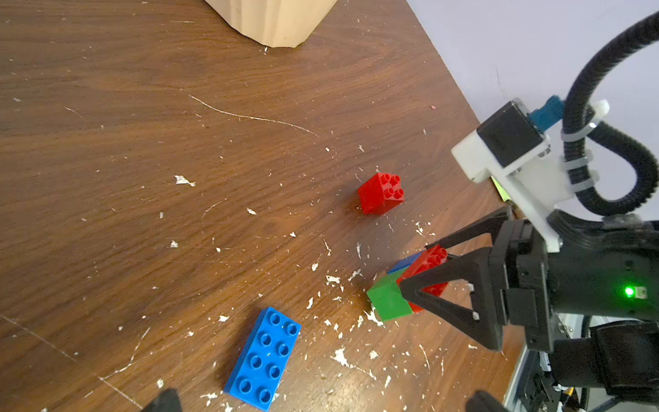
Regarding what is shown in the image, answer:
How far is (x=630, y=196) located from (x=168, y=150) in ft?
1.09

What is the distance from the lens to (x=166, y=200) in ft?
0.75

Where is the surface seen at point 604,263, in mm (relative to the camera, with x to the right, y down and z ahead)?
(165, 33, 178)

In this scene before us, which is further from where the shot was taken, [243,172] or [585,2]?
[585,2]

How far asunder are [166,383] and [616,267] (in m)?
0.29

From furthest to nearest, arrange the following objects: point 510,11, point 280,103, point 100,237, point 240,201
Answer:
1. point 510,11
2. point 280,103
3. point 240,201
4. point 100,237

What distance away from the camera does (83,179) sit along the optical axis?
0.20 m

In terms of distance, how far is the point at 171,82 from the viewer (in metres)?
0.27

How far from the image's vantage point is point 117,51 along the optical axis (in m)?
0.26

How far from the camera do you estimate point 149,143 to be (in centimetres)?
24.0

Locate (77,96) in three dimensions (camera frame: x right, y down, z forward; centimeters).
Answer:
(-19.4, -7.8, 22.3)

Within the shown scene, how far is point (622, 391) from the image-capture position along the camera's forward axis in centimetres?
34.1

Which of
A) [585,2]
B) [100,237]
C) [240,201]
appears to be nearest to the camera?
[100,237]

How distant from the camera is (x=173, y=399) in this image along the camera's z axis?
85 millimetres

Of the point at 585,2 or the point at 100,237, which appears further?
the point at 585,2

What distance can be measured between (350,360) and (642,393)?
0.34m

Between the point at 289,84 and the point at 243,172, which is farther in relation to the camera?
the point at 289,84

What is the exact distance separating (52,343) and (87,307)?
0.02 meters

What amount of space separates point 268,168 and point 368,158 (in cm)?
15.1

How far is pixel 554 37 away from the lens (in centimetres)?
55.4

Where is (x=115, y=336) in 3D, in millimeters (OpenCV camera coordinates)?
(-139, 79, 179)

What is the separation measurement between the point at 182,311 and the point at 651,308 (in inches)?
11.48

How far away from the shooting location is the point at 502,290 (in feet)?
0.61
